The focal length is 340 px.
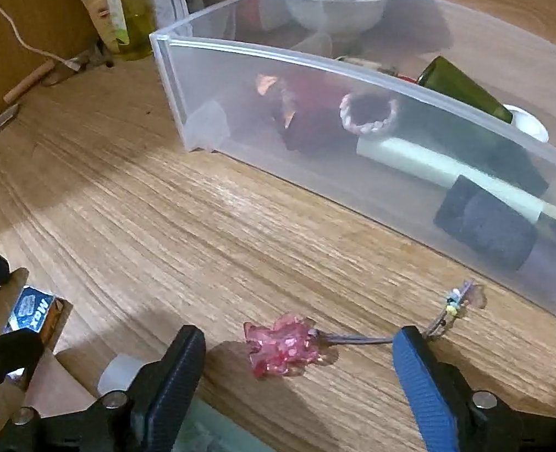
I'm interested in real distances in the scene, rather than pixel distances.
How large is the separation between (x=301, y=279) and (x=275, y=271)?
0.012m

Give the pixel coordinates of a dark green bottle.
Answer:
[460, 94]

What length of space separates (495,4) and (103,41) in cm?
44.9

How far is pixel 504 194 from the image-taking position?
98mm

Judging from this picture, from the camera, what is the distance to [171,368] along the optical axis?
8.7 centimetres

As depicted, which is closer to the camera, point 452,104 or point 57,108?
point 452,104

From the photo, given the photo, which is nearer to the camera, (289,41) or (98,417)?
(98,417)

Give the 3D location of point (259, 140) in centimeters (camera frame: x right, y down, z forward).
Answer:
(-0.9, -4.2, 16.4)

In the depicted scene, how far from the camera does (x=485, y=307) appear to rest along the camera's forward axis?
12.5cm

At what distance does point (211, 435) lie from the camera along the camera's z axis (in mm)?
93

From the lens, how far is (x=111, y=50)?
1.082 feet

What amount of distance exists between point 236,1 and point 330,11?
0.103 metres

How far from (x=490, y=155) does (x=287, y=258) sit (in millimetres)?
93

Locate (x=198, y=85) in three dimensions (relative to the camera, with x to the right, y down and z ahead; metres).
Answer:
(-0.039, -0.069, 0.154)

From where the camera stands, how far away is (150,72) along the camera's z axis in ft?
0.946

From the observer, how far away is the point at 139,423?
65 mm

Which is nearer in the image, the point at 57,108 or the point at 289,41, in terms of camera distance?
the point at 289,41

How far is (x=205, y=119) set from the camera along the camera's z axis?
17.5 cm

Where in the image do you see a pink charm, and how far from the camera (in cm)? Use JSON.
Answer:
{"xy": [284, 345], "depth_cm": 12.0}

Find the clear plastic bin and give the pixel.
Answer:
[413,141]
